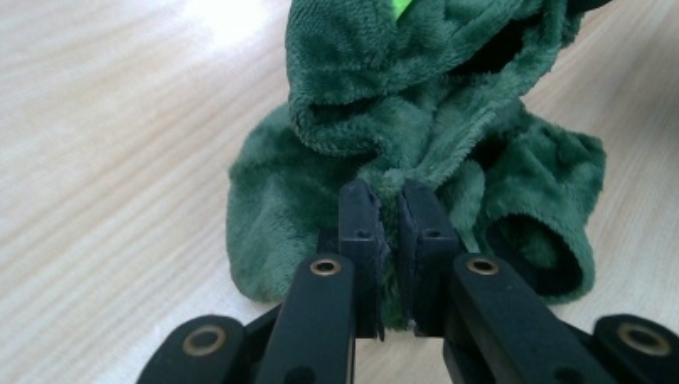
- the green fabric at [427, 145] depth estimate: 0.119 m.
- the spot at pixel [58, 297] z-depth: 0.155 m.
- lens-to-spot at pixel [447, 263] distance: 0.075 m.
- the spot at pixel [283, 202] distance from lens: 0.123 m.
